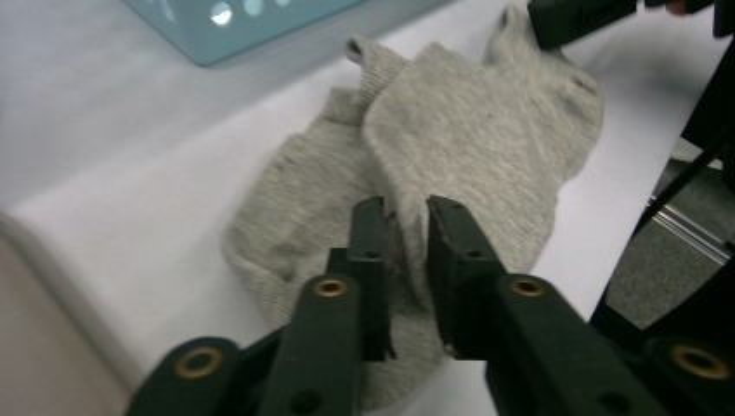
### Checking: how far is the spot at pixel (x=167, y=191) from my camera right now?
(1) 12.6 cm
(2) 5.9 cm
1

### Checking: how far is the spot at pixel (x=21, y=318) from my camera right now?
(1) 9.6 cm
(2) 4.6 cm
1

### Checking: how far is the spot at pixel (x=411, y=224) from my camera right now?
(1) 15.2 cm
(2) 10.0 cm
2

### Checking: how far is the spot at pixel (x=221, y=196) from my camera right now?
(1) 12.8 cm
(2) 21.1 cm
(3) 34.8 cm
(4) 7.8 cm
1

### Checking: how far is the spot at pixel (x=233, y=23) from my camera right now?
(1) 7.3 cm
(2) 15.2 cm
2

